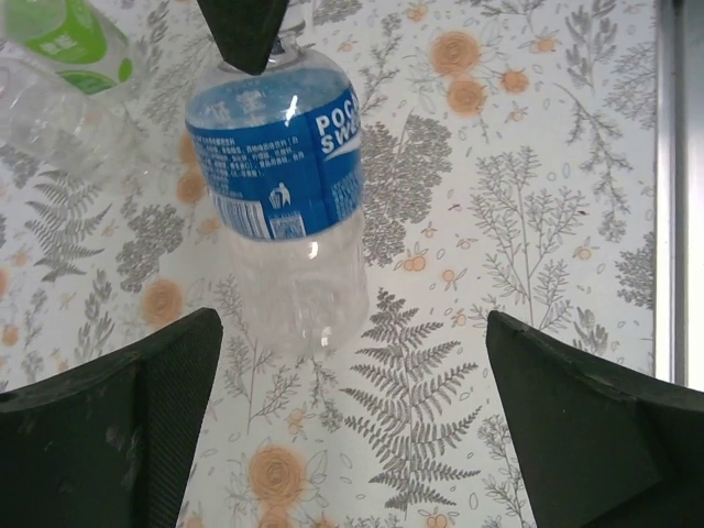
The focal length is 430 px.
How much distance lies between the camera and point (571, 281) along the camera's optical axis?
305mm

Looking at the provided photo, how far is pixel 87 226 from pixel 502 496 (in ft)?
1.374

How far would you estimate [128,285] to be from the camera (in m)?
0.384

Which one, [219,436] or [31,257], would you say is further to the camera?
[31,257]

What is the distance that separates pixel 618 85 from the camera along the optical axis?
1.055 ft

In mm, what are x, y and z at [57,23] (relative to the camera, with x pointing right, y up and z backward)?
(-223, 186, -328)

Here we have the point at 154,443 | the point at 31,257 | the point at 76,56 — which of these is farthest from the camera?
the point at 31,257

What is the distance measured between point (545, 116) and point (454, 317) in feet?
0.558

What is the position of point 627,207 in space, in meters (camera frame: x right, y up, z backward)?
(0.200, 0.041, -0.306)

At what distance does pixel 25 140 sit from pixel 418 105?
29.4 centimetres

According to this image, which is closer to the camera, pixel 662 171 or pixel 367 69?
pixel 662 171

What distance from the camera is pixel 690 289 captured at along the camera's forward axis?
289 millimetres

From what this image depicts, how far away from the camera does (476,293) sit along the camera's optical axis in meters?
0.318

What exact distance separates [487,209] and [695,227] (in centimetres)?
13.9

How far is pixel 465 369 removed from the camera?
310 millimetres

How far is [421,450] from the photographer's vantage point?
1.008 feet

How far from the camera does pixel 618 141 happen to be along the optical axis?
1.032 feet

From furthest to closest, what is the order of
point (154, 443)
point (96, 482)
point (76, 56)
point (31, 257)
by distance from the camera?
1. point (31, 257)
2. point (76, 56)
3. point (154, 443)
4. point (96, 482)

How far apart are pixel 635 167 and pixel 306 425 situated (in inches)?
12.14

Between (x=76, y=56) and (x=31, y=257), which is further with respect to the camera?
(x=31, y=257)

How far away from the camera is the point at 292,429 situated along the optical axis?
330mm

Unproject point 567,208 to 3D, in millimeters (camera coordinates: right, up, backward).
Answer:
(161, 41, -314)

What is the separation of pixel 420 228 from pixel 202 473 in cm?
25.9
